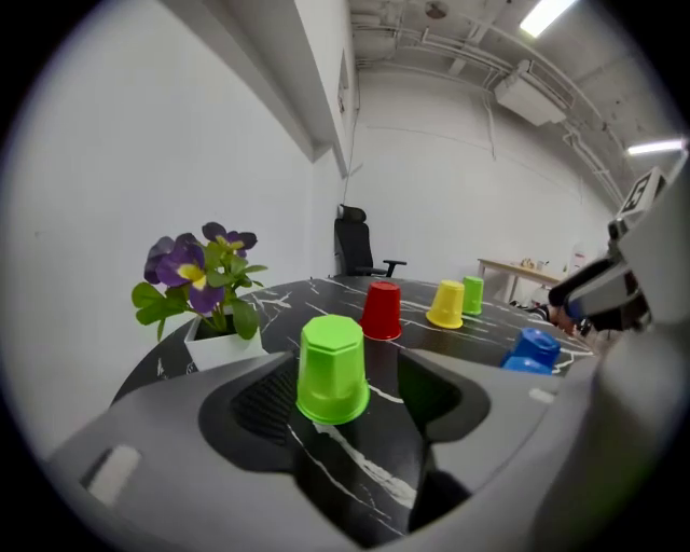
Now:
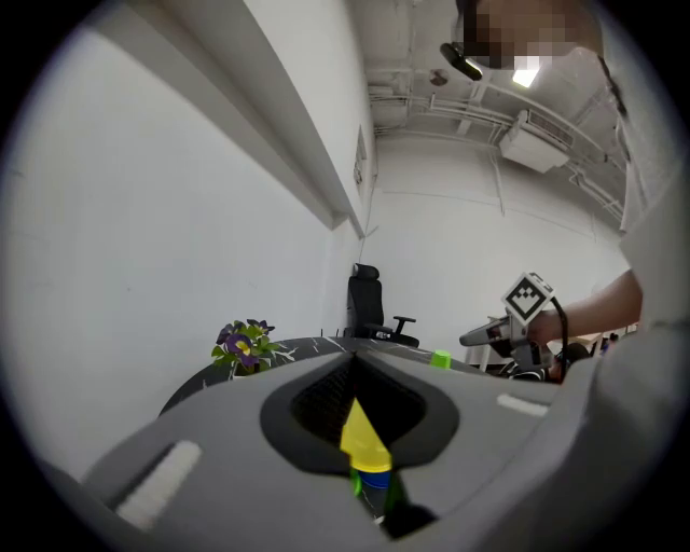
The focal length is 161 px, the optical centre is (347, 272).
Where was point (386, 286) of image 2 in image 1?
[373, 229]
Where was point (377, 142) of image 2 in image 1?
[359, 74]
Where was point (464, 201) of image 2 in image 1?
[454, 142]
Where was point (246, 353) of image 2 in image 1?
[198, 285]
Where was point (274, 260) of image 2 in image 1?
[247, 185]
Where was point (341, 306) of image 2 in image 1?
[328, 251]
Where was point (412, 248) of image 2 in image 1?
[400, 188]
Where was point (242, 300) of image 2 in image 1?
hidden
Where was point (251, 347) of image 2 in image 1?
[211, 274]
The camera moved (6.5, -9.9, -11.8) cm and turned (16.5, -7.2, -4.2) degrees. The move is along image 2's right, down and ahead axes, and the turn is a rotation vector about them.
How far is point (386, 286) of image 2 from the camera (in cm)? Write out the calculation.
Match in image 1: (373, 229)
Lens distortion: small
With the camera's turn undone = (373, 229) rotated by (-16.5, 7.2, 4.2) degrees = (395, 279)
Parallax in x = 395 - 386 = 9 px, too small to triangulate
Depth ≈ 180.1 cm
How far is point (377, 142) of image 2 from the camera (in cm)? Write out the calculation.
Match in image 1: (359, 74)
Lens distortion: too large to triangulate
Depth ≈ 190.9 cm
